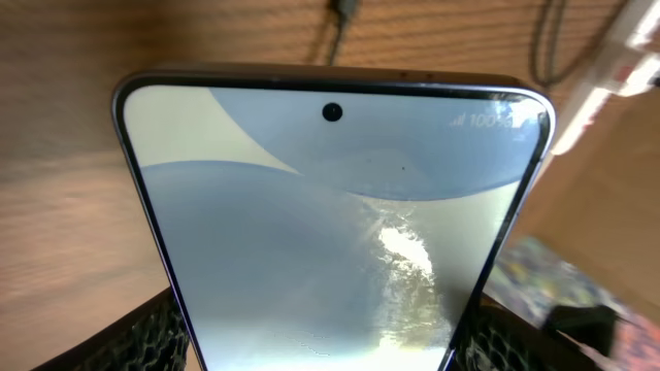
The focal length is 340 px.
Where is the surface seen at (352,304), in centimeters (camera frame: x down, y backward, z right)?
(3.0, -8.4, 0.5)

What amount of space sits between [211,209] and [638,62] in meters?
0.491

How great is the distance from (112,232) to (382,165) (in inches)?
6.19

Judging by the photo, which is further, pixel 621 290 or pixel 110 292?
pixel 621 290

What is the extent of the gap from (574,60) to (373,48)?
31.4 centimetres

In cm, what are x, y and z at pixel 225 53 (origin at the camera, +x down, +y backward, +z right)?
(-5.8, -14.5, -4.6)

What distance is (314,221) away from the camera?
0.230ft

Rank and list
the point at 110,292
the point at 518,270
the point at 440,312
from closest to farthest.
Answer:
the point at 440,312 < the point at 110,292 < the point at 518,270

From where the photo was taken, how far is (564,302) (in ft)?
2.930

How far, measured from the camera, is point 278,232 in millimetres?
72

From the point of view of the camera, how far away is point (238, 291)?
0.266ft

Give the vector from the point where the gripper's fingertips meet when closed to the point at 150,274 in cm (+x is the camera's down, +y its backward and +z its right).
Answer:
(1.8, -10.0, -10.5)

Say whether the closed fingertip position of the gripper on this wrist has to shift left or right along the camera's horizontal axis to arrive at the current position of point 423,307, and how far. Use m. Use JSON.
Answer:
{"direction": "right", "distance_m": 0.024}

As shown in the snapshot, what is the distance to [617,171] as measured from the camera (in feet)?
2.431

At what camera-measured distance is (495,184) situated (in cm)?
6.5

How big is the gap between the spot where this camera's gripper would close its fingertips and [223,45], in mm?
114

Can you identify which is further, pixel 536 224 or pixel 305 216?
pixel 536 224

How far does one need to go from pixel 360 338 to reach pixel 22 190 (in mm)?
141

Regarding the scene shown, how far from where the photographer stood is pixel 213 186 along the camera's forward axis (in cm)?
6.5

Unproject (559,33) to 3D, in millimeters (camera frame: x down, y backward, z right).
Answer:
(-144, -314, 216)

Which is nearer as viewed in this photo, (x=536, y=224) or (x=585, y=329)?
(x=585, y=329)

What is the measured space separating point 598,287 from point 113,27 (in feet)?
3.494

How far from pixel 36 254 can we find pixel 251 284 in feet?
0.434

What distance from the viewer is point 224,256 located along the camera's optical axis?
0.075m

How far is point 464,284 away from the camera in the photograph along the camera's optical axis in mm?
80

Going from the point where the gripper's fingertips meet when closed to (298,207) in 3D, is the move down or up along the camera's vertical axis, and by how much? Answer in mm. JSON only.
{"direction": "up", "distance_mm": 29}

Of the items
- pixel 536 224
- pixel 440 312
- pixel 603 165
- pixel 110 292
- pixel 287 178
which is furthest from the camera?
pixel 536 224
